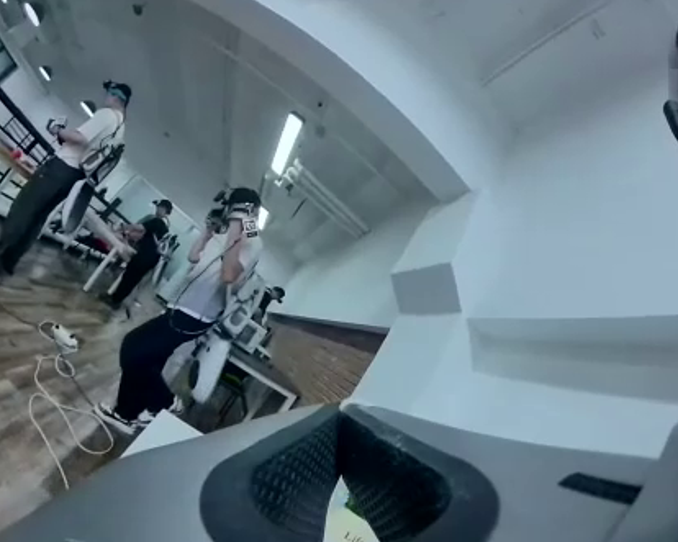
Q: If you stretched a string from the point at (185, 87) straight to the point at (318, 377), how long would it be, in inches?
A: approx. 216.3 inches
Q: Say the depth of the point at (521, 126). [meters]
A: approx. 1.582 meters
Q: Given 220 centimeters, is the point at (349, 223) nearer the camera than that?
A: no
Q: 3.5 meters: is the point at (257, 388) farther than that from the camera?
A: no
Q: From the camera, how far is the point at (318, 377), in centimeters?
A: approx. 195.8 centimeters
